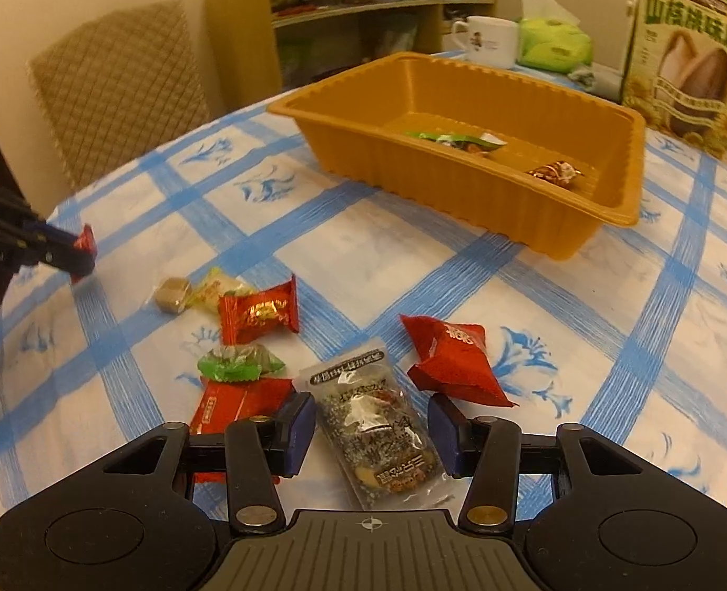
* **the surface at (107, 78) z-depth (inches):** 28.1
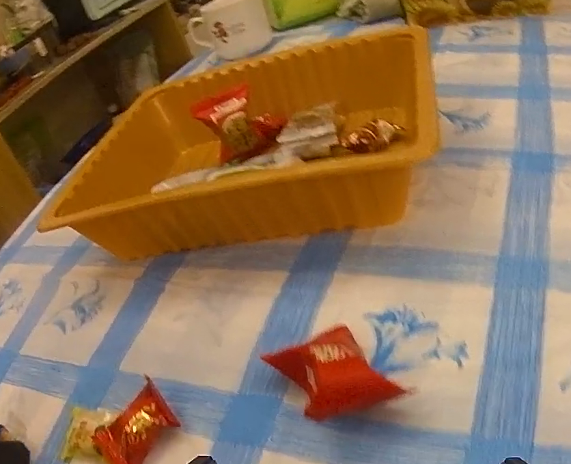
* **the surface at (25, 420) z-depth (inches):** 11.6
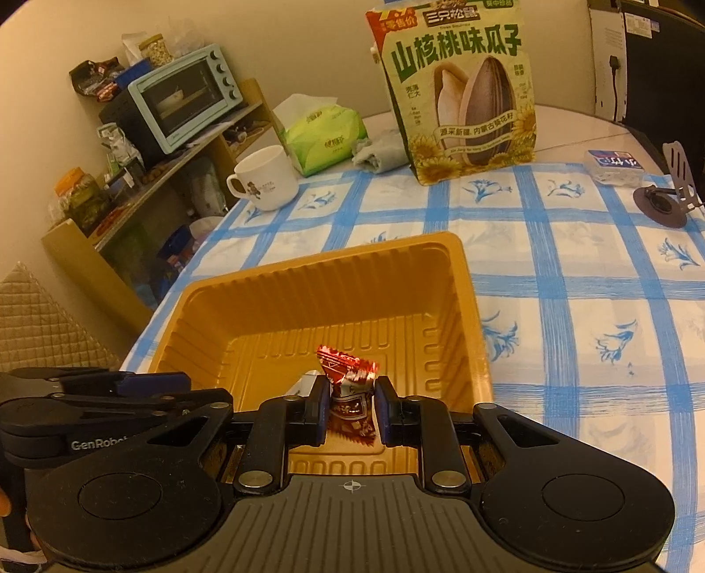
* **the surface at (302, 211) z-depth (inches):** 18.5
